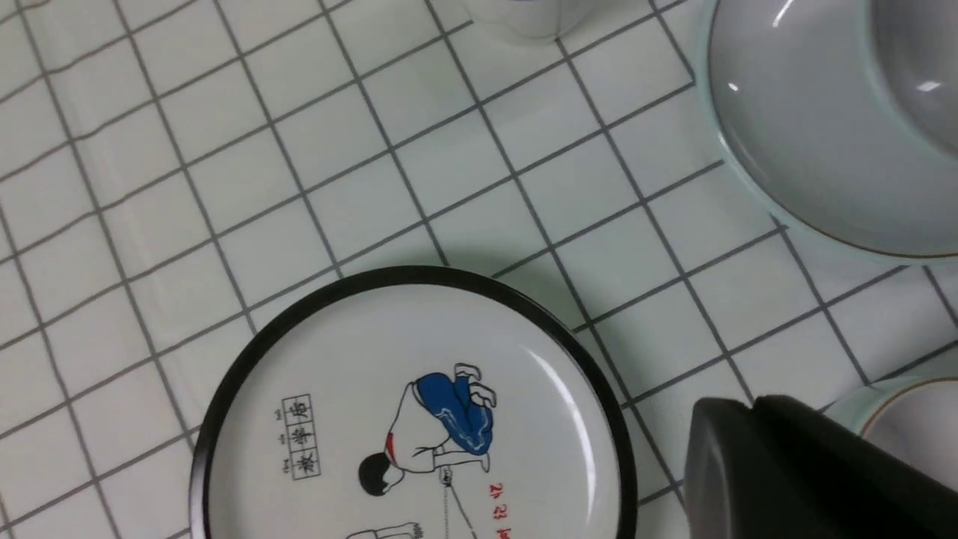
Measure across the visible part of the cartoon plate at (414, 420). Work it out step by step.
Real size ~ 17.3 cm
Edge pixels: (211, 402), (616, 402)
Apparent size = 616 - 211 = 405 px
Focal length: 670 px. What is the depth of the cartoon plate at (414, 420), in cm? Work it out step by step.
Depth = focal length * real size / apparent size = 670 * 17.3 / 405 = 28.6 cm
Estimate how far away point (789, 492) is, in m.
0.089
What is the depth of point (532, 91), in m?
0.325
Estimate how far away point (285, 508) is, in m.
0.301
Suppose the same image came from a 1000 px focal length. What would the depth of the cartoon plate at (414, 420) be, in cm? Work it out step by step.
Depth = focal length * real size / apparent size = 1000 * 17.3 / 405 = 42.7 cm
